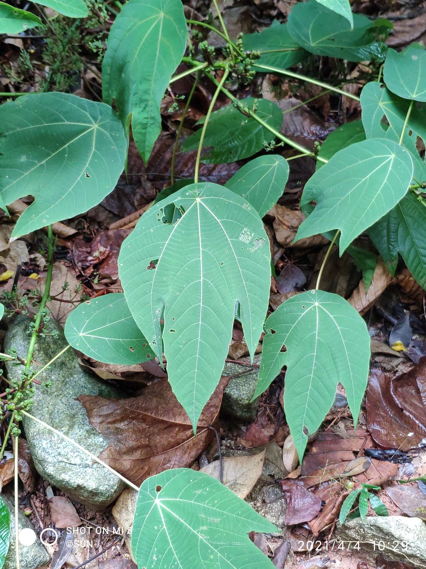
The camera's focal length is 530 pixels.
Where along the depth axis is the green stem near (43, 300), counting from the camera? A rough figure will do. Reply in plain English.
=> By my estimate, the green stem near (43, 300) is 0.61 m from the camera.
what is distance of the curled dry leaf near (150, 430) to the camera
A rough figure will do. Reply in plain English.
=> The distance between the lens and the curled dry leaf near (150, 430) is 0.58 m.
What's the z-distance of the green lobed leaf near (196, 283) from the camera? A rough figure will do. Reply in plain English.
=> Along the camera's viewing axis, the green lobed leaf near (196, 283) is 0.45 m out.
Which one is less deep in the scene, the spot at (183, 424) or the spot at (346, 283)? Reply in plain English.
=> The nearer to the camera, of the spot at (183, 424) and the spot at (346, 283), is the spot at (183, 424).
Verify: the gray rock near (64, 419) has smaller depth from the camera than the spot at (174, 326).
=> No
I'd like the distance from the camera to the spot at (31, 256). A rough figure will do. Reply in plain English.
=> The camera's distance to the spot at (31, 256) comes out to 0.73 m.
